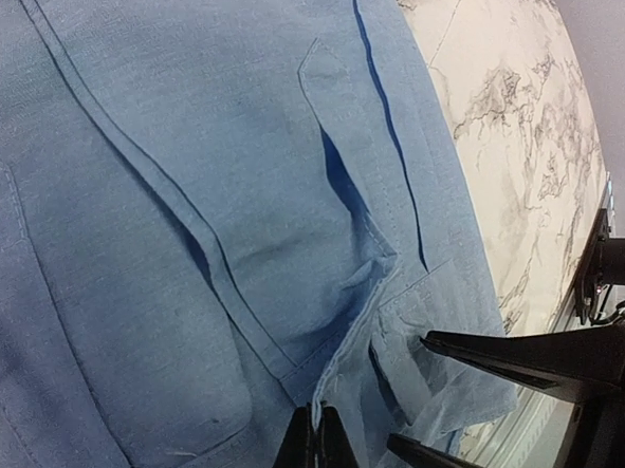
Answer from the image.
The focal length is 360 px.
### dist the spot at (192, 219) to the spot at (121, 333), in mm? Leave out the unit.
38

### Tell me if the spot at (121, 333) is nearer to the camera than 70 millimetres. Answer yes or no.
no

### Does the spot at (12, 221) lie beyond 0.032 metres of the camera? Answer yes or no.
yes

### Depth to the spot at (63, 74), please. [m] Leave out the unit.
0.074

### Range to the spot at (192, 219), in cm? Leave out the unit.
9.5

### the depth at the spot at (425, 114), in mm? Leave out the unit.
154

